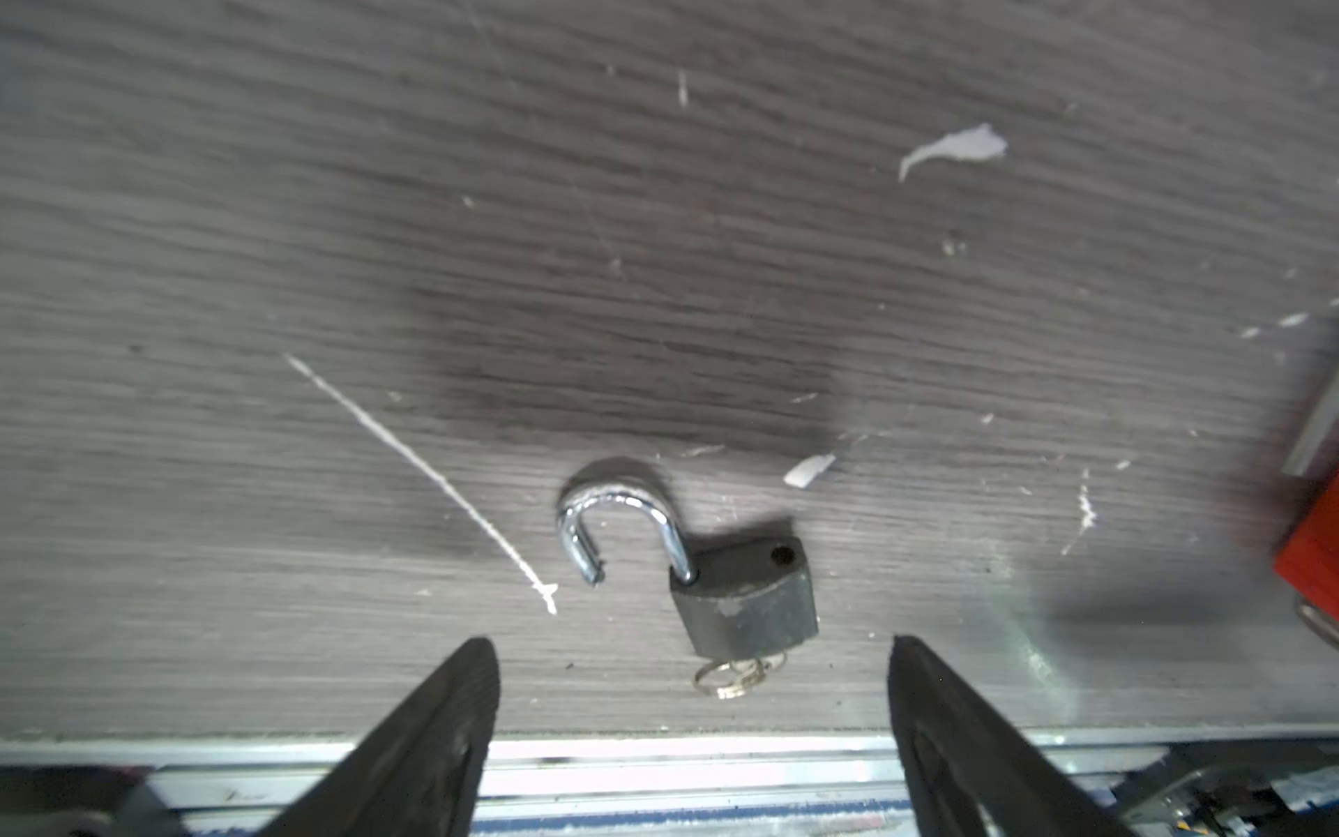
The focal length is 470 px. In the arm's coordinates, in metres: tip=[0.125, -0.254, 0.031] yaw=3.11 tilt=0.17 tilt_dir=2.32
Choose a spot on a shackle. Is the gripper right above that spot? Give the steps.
Shackle: at (630, 492)
Spot straight below the gripper: (674, 596)
Error right in the image: about -0.008 m
Error up in the image: about 0.025 m
Image right, in the arm's axes = (cos(yaw), sin(yaw)) = (cos(3.11), sin(3.11)) = (-1.000, 0.032)
Image up, in the arm's axes = (-sin(yaw), cos(yaw)) = (-0.032, -1.000)
Move = error right * image right + error up * image up = -0.008 * (-1.000, 0.032) + 0.025 * (-0.032, -1.000) = (0.007, -0.025) m
Target = tip + move = (0.125, -0.254) + (0.007, -0.025) = (0.132, -0.279) m
Distance to move = sqrt(0.007^2 + (-0.025)^2) = 0.026 m
Lined up (within 0.02 m)? 0.026 >= 0.02, so no
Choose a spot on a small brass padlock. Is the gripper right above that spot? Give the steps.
Small brass padlock: at (741, 591)
Spot straight below the gripper: (674, 596)
Error right in the image: about 0.015 m
Error up in the image: about 0.004 m
Image right, in the arm's axes = (cos(yaw), sin(yaw)) = (cos(3.11), sin(3.11)) = (-1.000, 0.032)
Image up, in the arm's axes = (-sin(yaw), cos(yaw)) = (-0.032, -1.000)
Move = error right * image right + error up * image up = 0.015 * (-1.000, 0.032) + 0.004 * (-0.032, -1.000) = (-0.015, -0.004) m
Target = tip + move = (0.125, -0.254) + (-0.015, -0.004) = (0.110, -0.258) m
Distance to move = sqrt((-0.015)^2 + (-0.004)^2) = 0.016 m
Lined up (within 0.02 m)? 0.016 < 0.02, so yes
